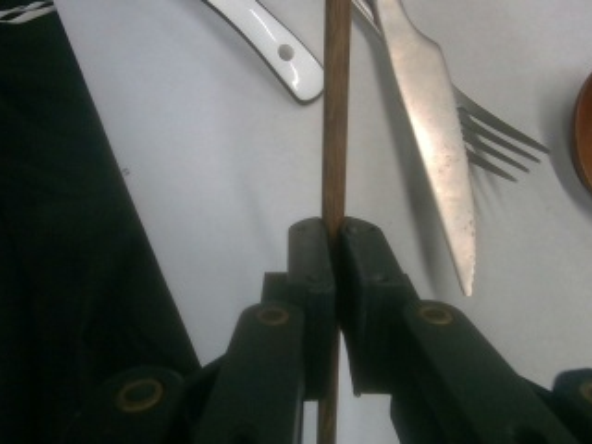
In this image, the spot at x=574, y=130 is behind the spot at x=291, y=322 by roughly 8.9 cm.
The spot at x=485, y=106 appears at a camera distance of 16.8 cm.
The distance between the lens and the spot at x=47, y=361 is 19.4 cm.
